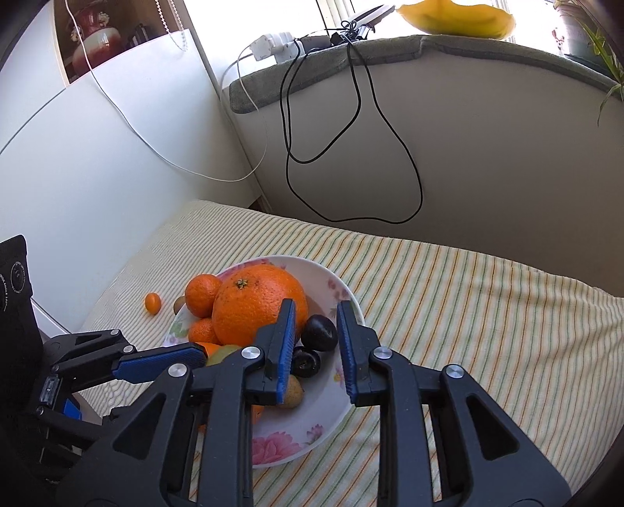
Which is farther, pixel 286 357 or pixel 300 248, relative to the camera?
pixel 300 248

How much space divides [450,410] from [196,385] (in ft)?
0.25

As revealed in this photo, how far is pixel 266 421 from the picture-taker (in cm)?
12.8

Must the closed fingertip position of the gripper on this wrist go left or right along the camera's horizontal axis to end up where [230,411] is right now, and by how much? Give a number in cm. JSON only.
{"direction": "left", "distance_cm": 2.3}

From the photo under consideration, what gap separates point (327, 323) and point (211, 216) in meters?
0.31

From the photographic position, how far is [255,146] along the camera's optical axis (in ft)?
1.69

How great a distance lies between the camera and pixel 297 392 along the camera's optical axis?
0.13 meters

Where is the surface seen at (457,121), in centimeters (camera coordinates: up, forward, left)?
(16.9, 24.9, -19.6)

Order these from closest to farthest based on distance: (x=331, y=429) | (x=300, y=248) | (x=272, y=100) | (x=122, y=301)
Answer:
(x=331, y=429) < (x=300, y=248) < (x=122, y=301) < (x=272, y=100)

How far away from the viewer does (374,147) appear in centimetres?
35.9

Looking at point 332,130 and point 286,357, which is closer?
point 286,357

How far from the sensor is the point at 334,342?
5.80 inches

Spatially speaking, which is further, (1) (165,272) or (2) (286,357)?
(1) (165,272)

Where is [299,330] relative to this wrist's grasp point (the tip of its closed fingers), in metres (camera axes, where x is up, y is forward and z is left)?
(-0.020, 0.025, 0.010)

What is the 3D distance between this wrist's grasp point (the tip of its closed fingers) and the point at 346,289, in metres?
0.04

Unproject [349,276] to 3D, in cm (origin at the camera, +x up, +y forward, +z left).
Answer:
(-2.8, 21.3, -3.3)

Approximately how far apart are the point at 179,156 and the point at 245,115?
17.0 cm

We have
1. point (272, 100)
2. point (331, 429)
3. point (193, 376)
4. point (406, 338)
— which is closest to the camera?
point (193, 376)

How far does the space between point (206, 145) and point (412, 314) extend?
529 millimetres

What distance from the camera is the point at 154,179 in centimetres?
40.1

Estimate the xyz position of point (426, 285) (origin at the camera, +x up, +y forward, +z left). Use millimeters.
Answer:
(-33, 182, -94)

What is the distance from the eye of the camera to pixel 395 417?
0.05 m

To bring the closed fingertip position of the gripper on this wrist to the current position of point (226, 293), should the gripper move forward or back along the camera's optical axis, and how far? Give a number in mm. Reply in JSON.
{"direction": "forward", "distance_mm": 27}

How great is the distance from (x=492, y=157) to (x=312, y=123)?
0.30 m

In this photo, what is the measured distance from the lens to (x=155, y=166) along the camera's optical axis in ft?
1.30

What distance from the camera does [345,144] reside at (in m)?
0.38

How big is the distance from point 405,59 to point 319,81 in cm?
14.2
